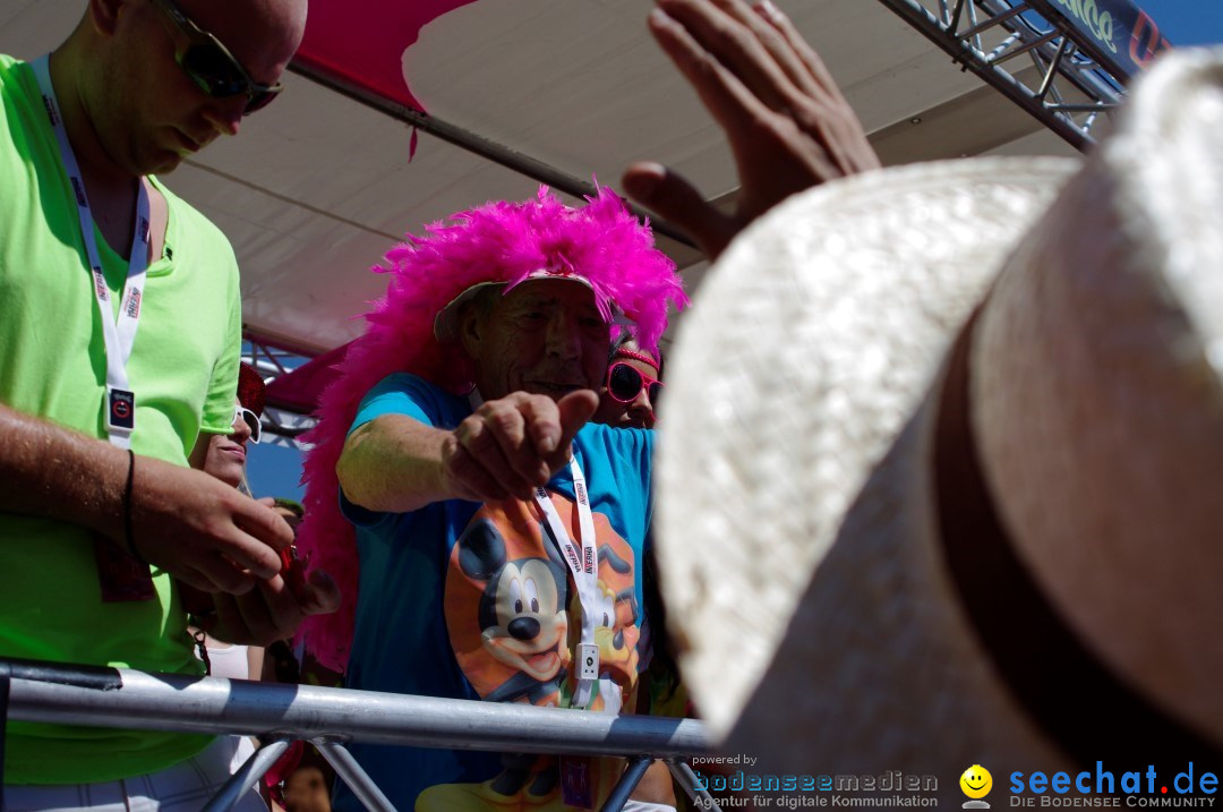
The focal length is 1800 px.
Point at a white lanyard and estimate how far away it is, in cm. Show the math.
Position in the image: (100, 282)
Edge pixels: (44, 56), (128, 444)
Span in the image = sqrt((128 - 44)**2 + (444 - 56)**2) = 397 px
Real span ~ 32.1 cm
Depth = focal length * real span / span in the image = 1800 * 32.1 / 397 = 145.5 cm
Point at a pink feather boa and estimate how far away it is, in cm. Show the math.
Position in the image: (418, 352)
Edge pixels: (301, 639), (601, 190)
Span in the image = sqrt((601 - 301)**2 + (639 - 190)**2) = 540 px
Real span ~ 60.3 cm
Depth = focal length * real span / span in the image = 1800 * 60.3 / 540 = 201.0 cm
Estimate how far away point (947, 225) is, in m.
1.019
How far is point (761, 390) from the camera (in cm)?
94.8
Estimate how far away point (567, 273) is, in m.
1.995
